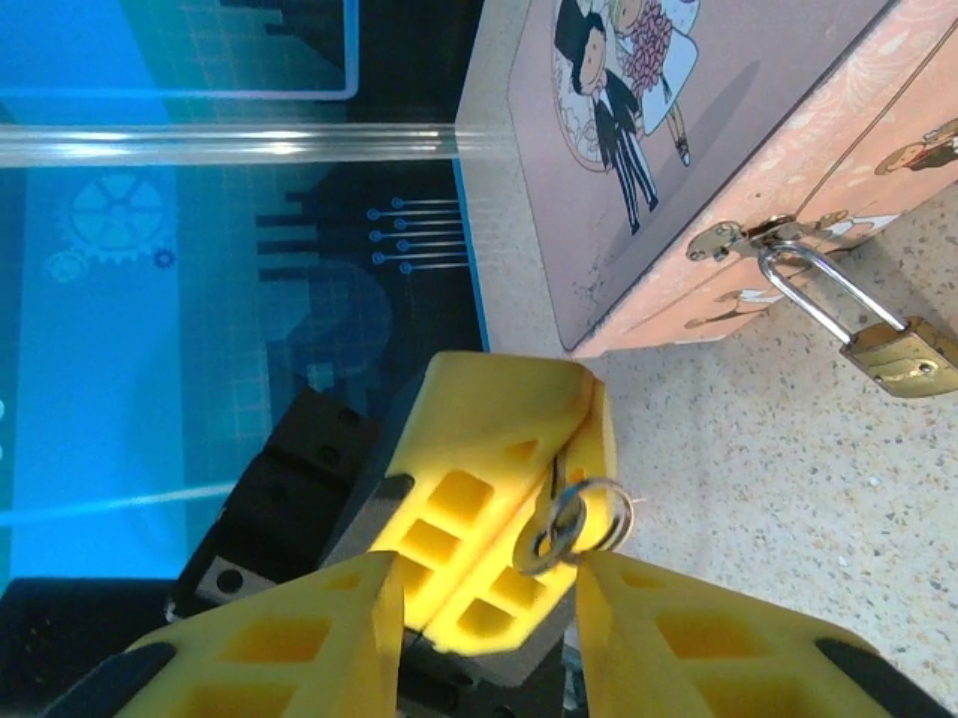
Q1. Need the left-right offset of the small brass padlock at (x=906, y=355) wrt the fingertips. In cm, please.
A1. right by 13.3

Q2. How far is the small brass padlock at (x=906, y=355) from me, looking through this camera (cm)? Number only.
A2. 18.4

